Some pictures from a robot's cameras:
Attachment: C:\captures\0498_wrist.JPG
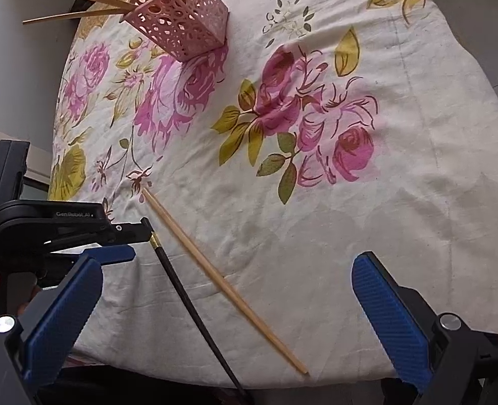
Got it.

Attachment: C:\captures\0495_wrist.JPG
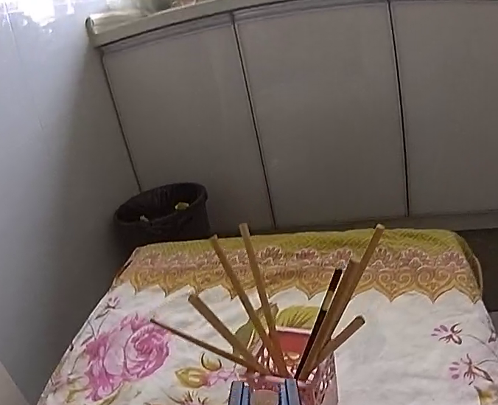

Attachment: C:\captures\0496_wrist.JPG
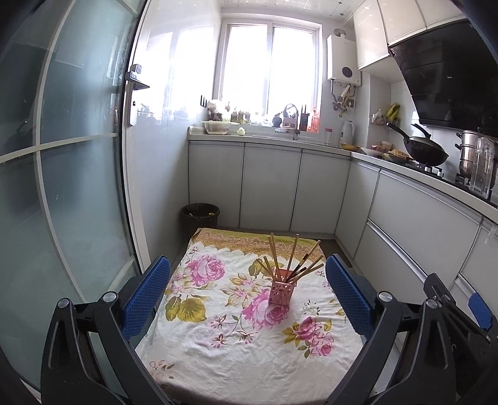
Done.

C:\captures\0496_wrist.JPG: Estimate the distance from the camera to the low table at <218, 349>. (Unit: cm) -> 38.1 cm
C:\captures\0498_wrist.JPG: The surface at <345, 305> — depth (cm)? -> 19.3 cm
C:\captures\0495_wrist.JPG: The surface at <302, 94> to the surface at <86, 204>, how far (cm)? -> 62.5 cm
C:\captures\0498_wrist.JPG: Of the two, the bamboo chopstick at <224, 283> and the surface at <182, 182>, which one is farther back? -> The surface at <182, 182>
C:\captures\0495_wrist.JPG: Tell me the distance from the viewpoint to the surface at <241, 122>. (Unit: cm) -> 125.3 cm
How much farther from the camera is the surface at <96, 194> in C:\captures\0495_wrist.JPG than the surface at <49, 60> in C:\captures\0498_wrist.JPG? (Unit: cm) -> 41.0 cm
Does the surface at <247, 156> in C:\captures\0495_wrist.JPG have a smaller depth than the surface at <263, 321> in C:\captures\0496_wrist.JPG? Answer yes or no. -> No
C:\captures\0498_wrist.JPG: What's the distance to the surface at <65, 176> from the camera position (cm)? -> 42.0 cm
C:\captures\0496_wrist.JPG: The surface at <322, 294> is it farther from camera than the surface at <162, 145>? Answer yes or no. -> No
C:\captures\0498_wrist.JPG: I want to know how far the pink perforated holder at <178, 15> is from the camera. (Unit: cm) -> 27.0 cm
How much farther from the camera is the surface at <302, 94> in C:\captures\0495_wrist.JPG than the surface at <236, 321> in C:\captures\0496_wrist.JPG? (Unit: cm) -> 71.1 cm
